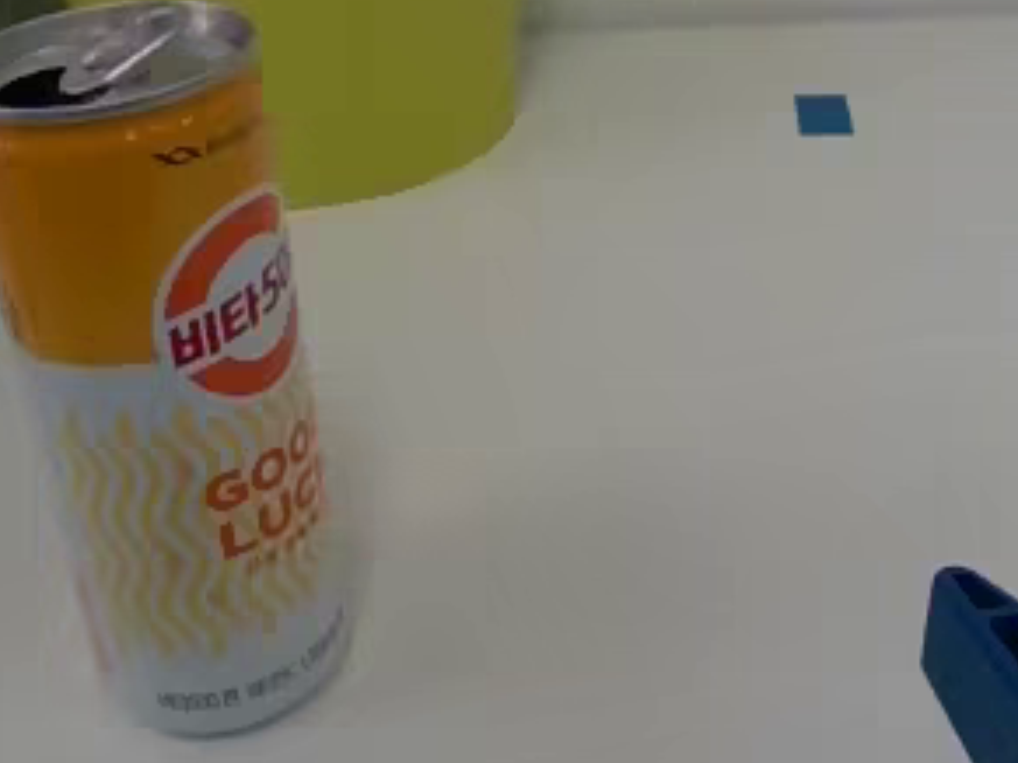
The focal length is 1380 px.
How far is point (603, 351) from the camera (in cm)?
37.5
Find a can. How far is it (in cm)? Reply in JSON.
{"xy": [131, 211], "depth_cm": 21.0}
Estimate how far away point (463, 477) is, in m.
0.330
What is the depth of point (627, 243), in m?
0.429
